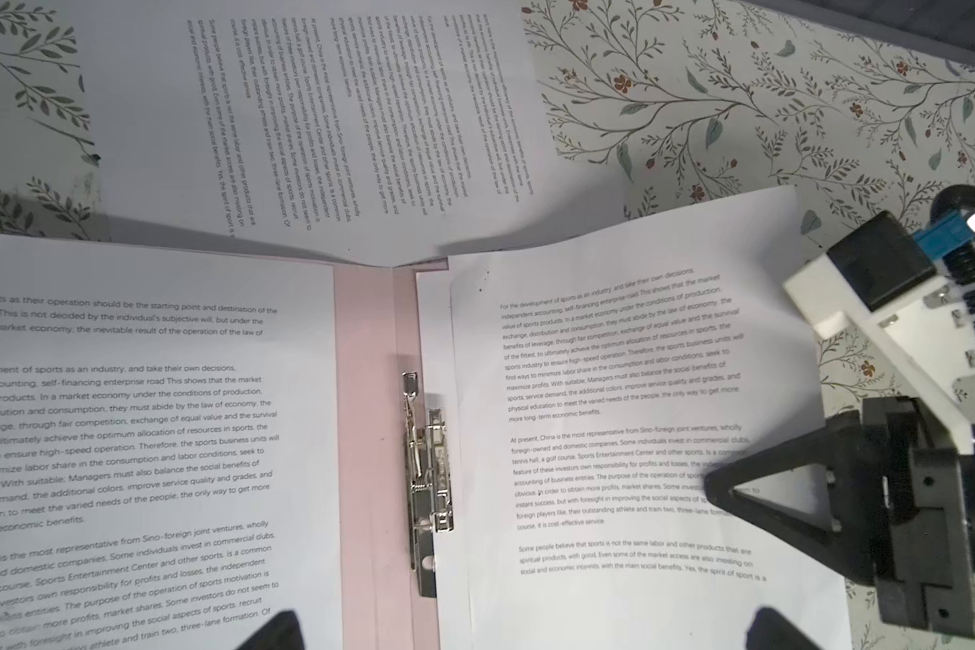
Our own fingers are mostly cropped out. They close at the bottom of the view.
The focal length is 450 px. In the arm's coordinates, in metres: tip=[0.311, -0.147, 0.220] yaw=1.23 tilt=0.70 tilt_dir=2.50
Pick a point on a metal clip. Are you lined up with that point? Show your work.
Metal clip: pixel (423, 437)
Spot straight below the gripper: (439, 529)
Gap right in the image ≈ -0.013 m
Gap up in the image ≈ 0.054 m
Image right, in the arm's axes = (cos(yaw), sin(yaw)) = (cos(1.23), sin(1.23)) = (0.334, 0.942)
Image up, in the arm's axes = (-sin(yaw), cos(yaw)) = (-0.942, 0.334)
Move = gap right × image right + gap up × image up = -0.013 × (0.334, 0.942) + 0.054 × (-0.942, 0.334) = (-0.055, 0.006) m
Goal = tip + move = (0.311, -0.147) + (-0.055, 0.006) = (0.256, -0.141) m
Distance to move = √((-0.055)² + 0.006²) = 0.055 m
Lined up (within 0.02 m)? 0.055 ≥ 0.02, so no
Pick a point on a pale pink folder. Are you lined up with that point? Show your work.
Pale pink folder: pixel (391, 618)
Spot straight below the gripper: (439, 529)
Gap right in the image ≈ -0.027 m
Gap up in the image ≈ -0.049 m
Image right, in the arm's axes = (cos(yaw), sin(yaw)) = (cos(1.23), sin(1.23)) = (0.334, 0.942)
Image up, in the arm's axes = (-sin(yaw), cos(yaw)) = (-0.942, 0.334)
Move = gap right × image right + gap up × image up = -0.027 × (0.334, 0.942) + (-0.049) × (-0.942, 0.334) = (0.037, -0.042) m
Goal = tip + move = (0.311, -0.147) + (0.037, -0.042) = (0.348, -0.189) m
Distance to move = √(0.037² + (-0.042)²) = 0.056 m
Lined up (within 0.02 m)? 0.056 ≥ 0.02, so no
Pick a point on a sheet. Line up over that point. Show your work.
Sheet: pixel (320, 114)
Spot straight below the gripper: (439, 529)
Gap right in the image ≈ -0.092 m
Gap up in the image ≈ 0.258 m
Image right, in the arm's axes = (cos(yaw), sin(yaw)) = (cos(1.23), sin(1.23)) = (0.334, 0.942)
Image up, in the arm's axes = (-sin(yaw), cos(yaw)) = (-0.942, 0.334)
Move = gap right × image right + gap up × image up = -0.092 × (0.334, 0.942) + 0.258 × (-0.942, 0.334) = (-0.274, 0.000) m
Goal = tip + move = (0.311, -0.147) + (-0.274, 0.000) = (0.037, -0.147) m
Distance to move = √((-0.274)² + 0.000²) = 0.274 m
Lined up to begin with (within 0.02 m)? 0.274 ≥ 0.02, so no
